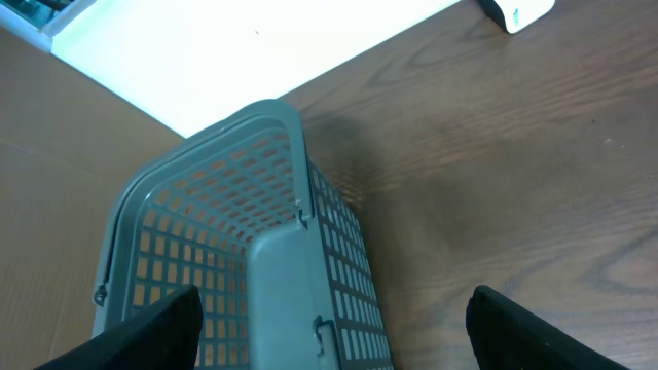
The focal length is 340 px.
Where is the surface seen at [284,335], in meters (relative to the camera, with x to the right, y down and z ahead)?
(-0.077, 0.245, 0.542)

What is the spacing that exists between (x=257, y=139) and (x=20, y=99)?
47.9 cm

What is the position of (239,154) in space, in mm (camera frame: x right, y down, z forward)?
(-121, -40, 437)

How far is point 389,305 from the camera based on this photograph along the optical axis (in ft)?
1.669

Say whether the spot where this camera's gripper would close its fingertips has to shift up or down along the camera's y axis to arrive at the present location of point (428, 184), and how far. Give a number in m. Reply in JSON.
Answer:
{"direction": "up", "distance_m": 0.035}

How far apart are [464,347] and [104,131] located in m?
0.760

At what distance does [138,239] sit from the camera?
44.4 centimetres

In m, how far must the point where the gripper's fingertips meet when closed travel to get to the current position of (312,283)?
0.194

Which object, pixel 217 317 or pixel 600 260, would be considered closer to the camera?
pixel 600 260

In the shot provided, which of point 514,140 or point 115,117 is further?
point 115,117

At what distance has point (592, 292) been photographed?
1.338 ft

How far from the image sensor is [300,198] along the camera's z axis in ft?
1.011

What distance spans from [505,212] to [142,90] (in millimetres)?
775

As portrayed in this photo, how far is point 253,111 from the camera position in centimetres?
38.9

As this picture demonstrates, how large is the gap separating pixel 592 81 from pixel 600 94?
0.025m

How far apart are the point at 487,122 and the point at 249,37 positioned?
0.490 metres

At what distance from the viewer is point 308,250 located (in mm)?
295

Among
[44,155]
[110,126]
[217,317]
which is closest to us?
[217,317]

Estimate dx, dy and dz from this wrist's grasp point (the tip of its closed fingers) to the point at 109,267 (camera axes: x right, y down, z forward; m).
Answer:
(-0.265, 0.065, 0.301)

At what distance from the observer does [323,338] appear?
0.256 metres

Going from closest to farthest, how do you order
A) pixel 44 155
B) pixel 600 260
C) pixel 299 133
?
1. pixel 299 133
2. pixel 600 260
3. pixel 44 155

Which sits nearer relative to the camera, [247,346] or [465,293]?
[465,293]

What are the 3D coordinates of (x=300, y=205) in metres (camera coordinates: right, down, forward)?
(-0.028, 0.018, 0.306)

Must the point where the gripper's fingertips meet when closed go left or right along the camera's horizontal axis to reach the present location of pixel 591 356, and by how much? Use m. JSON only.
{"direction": "right", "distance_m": 0.046}

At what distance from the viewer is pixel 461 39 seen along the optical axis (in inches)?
24.95

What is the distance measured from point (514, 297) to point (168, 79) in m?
0.776

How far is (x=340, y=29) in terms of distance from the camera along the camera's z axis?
0.692 m
